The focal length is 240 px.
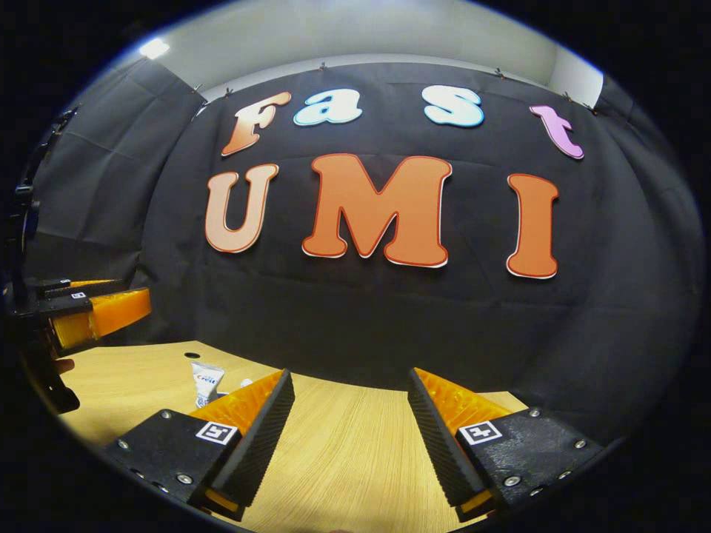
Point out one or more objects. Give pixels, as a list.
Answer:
- toothpaste tube [207,383]

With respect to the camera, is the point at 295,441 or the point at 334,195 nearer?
the point at 295,441

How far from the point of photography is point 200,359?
57.6 centimetres

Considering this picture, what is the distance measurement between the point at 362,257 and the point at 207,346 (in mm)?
703

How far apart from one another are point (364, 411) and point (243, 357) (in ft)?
1.444

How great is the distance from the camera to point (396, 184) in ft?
1.633

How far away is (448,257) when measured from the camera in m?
0.463

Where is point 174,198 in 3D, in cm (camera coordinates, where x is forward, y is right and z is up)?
(78.1, -79.0, 34.7)

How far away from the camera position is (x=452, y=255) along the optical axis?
460 mm

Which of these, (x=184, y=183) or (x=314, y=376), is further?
(x=184, y=183)

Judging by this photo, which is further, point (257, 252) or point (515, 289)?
point (257, 252)

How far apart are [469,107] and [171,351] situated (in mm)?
1237

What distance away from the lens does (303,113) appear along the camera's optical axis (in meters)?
0.598

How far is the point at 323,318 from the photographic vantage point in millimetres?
541

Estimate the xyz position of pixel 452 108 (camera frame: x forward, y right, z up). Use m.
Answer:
(0.462, 0.261, 0.482)

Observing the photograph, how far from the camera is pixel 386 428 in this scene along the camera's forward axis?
35.3cm

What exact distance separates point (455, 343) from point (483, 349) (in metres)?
0.071

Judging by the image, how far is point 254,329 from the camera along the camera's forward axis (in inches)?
24.37
